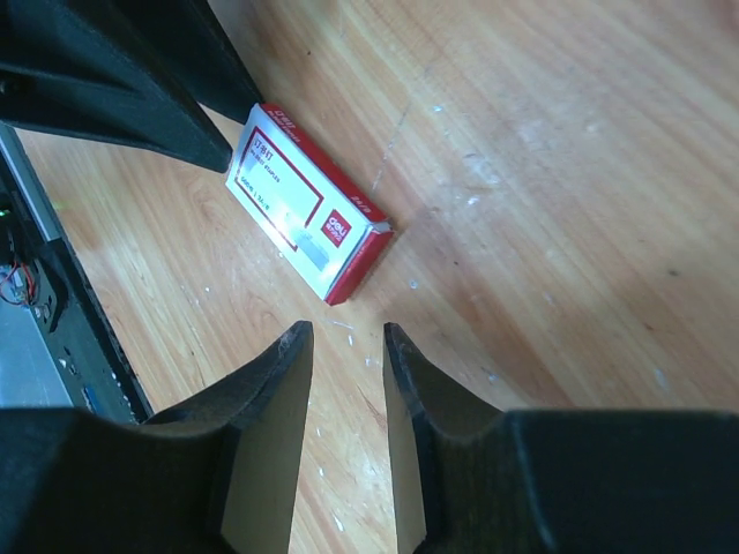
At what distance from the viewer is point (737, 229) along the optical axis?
96 millimetres

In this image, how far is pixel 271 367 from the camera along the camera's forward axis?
10.2 centimetres

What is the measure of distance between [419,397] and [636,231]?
69 millimetres

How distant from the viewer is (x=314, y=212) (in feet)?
0.520

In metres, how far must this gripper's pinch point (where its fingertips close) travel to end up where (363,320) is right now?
0.024

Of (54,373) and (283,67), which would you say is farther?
(54,373)

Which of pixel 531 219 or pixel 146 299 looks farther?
pixel 146 299

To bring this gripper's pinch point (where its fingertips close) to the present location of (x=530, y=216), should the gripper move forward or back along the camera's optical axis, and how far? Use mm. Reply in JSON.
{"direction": "back", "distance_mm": 25}

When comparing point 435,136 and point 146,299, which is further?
point 146,299

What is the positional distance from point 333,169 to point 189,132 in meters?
0.051

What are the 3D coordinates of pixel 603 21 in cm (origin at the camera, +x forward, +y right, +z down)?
(10.3, 5.5, -5.9)

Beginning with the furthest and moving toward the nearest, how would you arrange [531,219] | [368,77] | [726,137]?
[368,77] > [531,219] > [726,137]

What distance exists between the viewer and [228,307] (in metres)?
0.230

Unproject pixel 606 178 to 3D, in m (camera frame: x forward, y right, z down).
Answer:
(0.110, 0.059, -0.024)

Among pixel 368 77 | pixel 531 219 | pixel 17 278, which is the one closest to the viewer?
pixel 531 219

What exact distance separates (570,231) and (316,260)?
85mm

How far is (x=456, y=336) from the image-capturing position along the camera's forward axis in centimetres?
14.7

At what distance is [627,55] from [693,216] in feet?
0.130

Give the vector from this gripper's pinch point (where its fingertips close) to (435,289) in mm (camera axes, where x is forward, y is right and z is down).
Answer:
(-1, 29, -15)

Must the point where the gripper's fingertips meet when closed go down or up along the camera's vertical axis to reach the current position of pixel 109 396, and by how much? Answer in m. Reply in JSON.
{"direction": "down", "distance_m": 0.083}

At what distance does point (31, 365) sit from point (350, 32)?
1.808 ft

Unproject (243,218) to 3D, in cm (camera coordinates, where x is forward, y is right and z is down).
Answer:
(20.6, -5.6, -2.5)

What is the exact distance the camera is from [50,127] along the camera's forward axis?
15.2 centimetres

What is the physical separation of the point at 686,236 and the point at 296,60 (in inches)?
5.40

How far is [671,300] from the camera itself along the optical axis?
0.350 feet

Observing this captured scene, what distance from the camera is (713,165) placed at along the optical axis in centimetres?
9.6

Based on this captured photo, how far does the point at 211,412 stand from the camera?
0.076 meters
